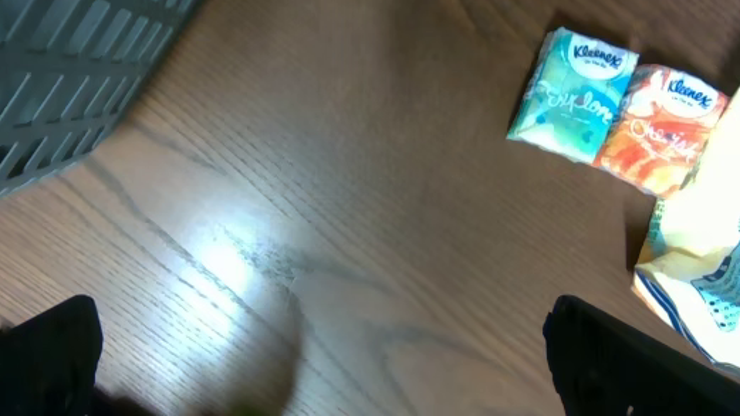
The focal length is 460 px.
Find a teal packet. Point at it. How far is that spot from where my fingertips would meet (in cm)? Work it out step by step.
Where the fingertips would meet: pixel (313, 324), depth ≈ 9.5 cm
Teal packet: pixel (585, 68), depth ≈ 28.1 cm
Ahead = object depth − fingertip depth = 28.1 − 9.5 = 18.6 cm
Right of the fingertips ≈ 16.6 cm
Down from the fingertips ≈ -9.1 cm
Total distance = √(ahead² + right² + down²) = √(18.6² + 16.6² + (-9.1)²) = 26.5 cm
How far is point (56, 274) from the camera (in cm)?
34.3
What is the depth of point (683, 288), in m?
0.269
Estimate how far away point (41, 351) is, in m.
0.077
